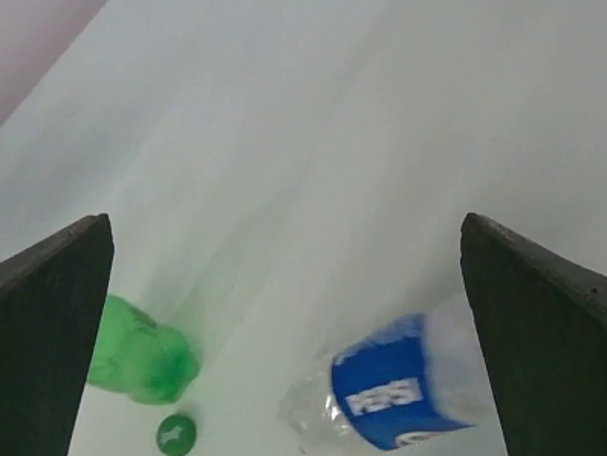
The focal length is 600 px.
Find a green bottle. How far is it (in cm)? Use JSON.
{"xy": [146, 361], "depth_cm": 42.6}
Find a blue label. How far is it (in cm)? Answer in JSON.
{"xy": [379, 381], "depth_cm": 32.3}
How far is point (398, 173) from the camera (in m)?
0.510
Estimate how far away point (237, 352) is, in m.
0.481
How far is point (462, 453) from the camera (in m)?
0.382
